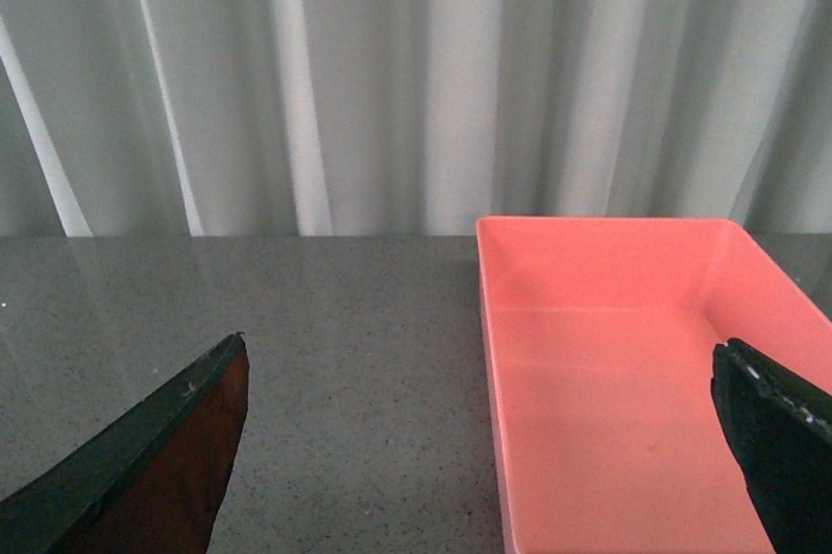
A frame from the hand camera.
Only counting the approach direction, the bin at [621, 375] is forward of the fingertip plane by 29.0 centimetres.
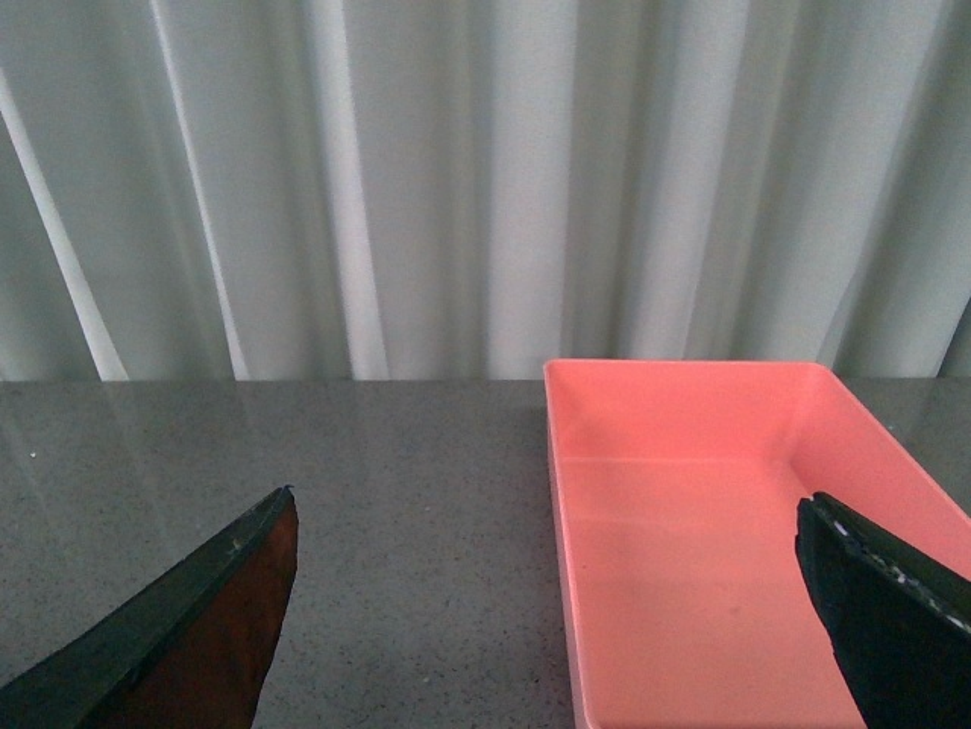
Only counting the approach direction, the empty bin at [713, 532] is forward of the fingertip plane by 28.8 centimetres.
